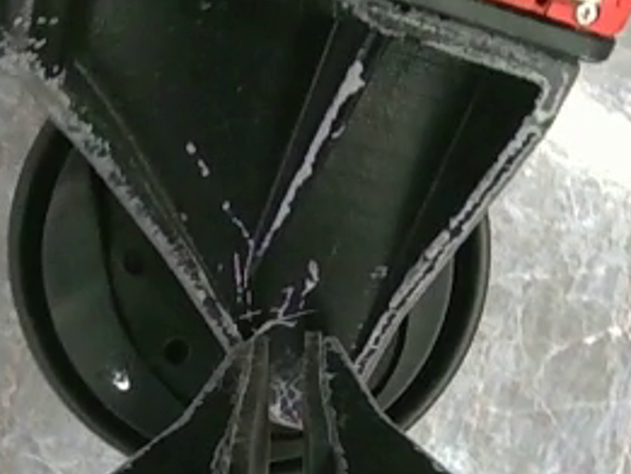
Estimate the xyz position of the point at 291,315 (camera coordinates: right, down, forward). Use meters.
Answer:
(-0.004, 0.012, 0.148)

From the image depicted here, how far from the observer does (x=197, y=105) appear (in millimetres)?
128

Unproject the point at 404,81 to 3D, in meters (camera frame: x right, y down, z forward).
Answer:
(0.012, -0.021, 0.127)

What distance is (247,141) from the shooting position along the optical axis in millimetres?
132

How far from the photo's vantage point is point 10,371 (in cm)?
26.6

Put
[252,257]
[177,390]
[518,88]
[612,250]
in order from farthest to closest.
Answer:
[612,250], [177,390], [252,257], [518,88]

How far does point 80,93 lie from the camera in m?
0.12

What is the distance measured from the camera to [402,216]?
139 mm

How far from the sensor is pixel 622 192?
0.889ft

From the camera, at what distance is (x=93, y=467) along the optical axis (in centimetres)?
27.0

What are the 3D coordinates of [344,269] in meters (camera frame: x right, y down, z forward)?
(0.004, 0.005, 0.144)

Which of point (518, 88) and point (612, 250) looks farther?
point (612, 250)

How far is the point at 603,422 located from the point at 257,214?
0.576 feet

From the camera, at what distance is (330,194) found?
5.39 inches

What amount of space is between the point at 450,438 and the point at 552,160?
0.09 metres

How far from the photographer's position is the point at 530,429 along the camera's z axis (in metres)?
0.28

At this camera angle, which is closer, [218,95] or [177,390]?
[218,95]

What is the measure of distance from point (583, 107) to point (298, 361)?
0.15 m

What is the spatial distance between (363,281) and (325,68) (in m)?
0.04

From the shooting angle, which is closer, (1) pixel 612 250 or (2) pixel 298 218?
(2) pixel 298 218

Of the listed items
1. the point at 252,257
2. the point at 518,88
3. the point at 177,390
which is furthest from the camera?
the point at 177,390
